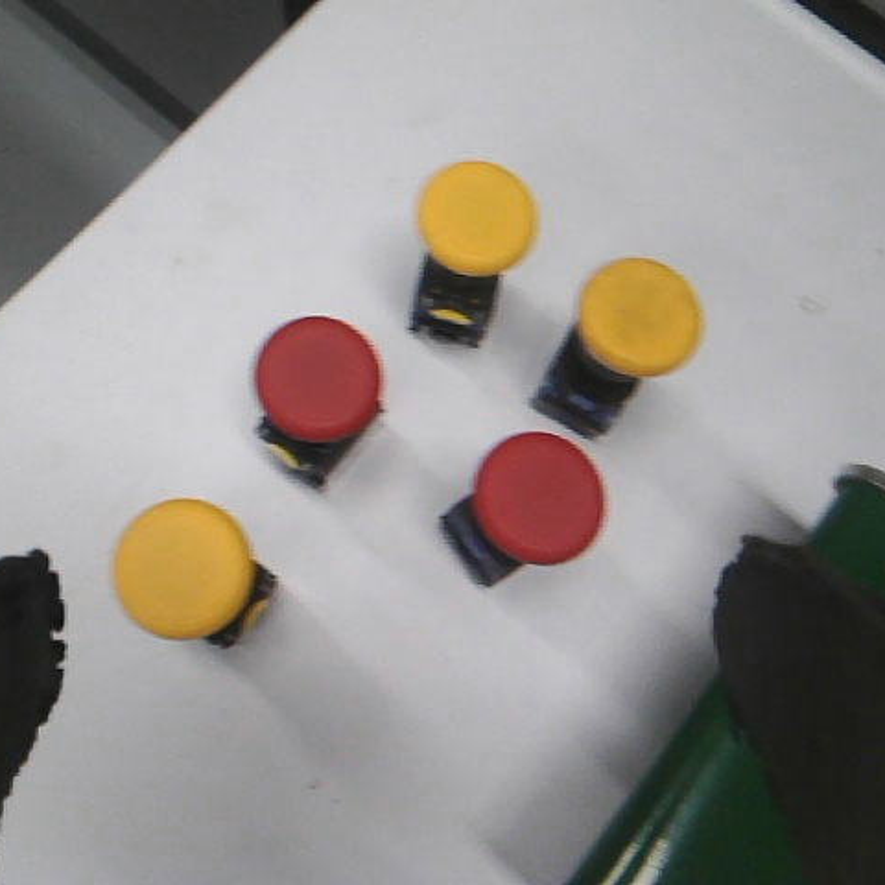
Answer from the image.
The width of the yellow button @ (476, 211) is 4 cm.
